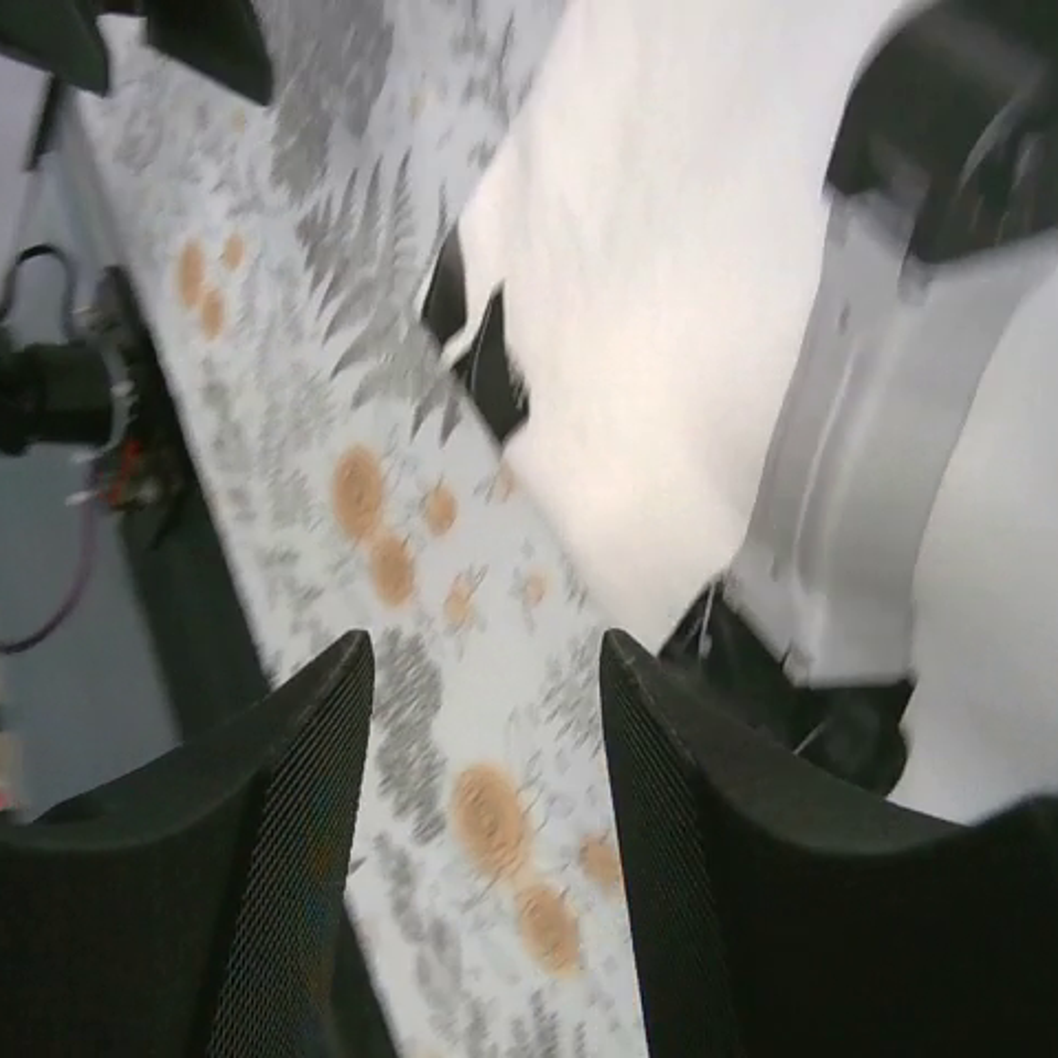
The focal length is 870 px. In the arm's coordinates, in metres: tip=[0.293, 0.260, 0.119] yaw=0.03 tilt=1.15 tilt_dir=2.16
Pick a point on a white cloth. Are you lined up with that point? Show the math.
White cloth: at (646, 214)
Spot straight below the gripper: (770, 623)
Error right in the picture ≈ -0.030 m
Error up in the picture ≈ 0.105 m
Picture right, in the arm's axes = (cos(yaw), sin(yaw)) = (cos(0.03), sin(0.03)) = (1.000, 0.030)
Picture up, in the arm's axes = (-sin(yaw), cos(yaw)) = (-0.030, 1.000)
Move = error right * picture right + error up * picture up = -0.030 * (1.000, 0.030) + 0.105 * (-0.030, 1.000) = (-0.033, 0.104) m
New position = tip + move = (0.293, 0.260) + (-0.033, 0.104) = (0.260, 0.364) m
Distance to move = sqrt((-0.033)^2 + 0.104^2) = 0.109 m
Lined up (within 0.02 m)? 0.109 >= 0.02, so no
